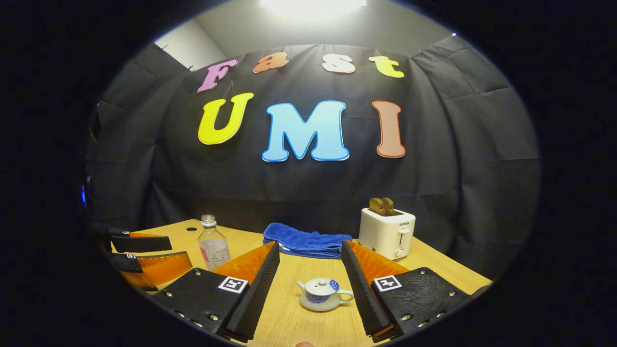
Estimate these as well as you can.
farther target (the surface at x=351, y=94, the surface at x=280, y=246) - The surface at x=351, y=94.
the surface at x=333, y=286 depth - 20 cm.
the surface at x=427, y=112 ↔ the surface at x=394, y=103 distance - 21 cm.
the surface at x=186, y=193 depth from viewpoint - 62 cm.
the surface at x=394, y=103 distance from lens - 62 cm.
